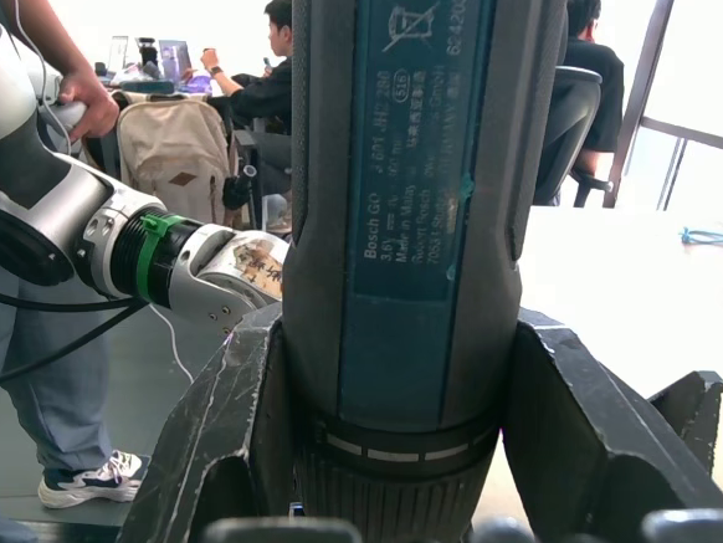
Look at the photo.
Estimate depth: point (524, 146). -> Looks like 6.2 cm.
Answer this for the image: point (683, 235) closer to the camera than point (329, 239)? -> nope
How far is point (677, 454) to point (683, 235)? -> Estimated: 65.7 cm.
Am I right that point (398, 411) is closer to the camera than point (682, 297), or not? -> yep
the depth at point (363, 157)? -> About 6.0 cm from the camera.
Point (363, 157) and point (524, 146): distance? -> Around 2.1 cm, point to point.
